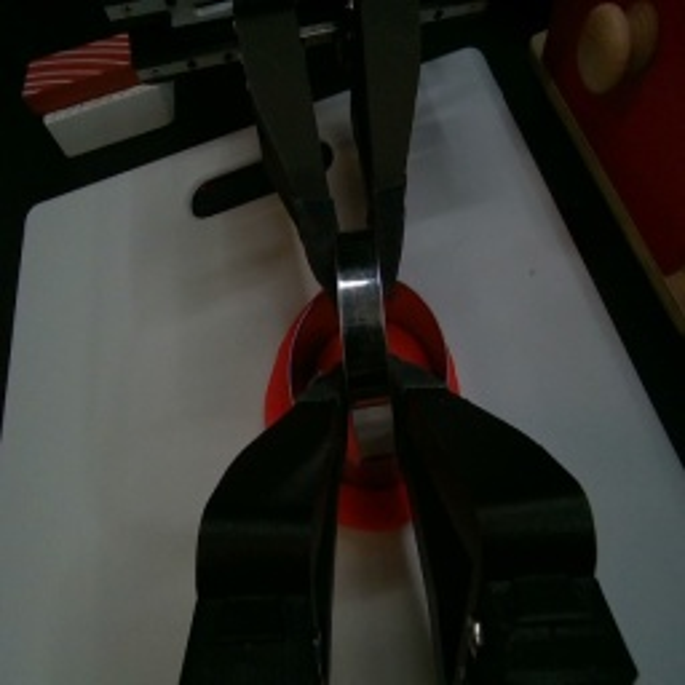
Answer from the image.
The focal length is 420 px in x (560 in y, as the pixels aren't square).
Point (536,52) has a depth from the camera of 0.24 m.
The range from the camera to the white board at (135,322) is 0.22 m.
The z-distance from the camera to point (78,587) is 0.17 m.
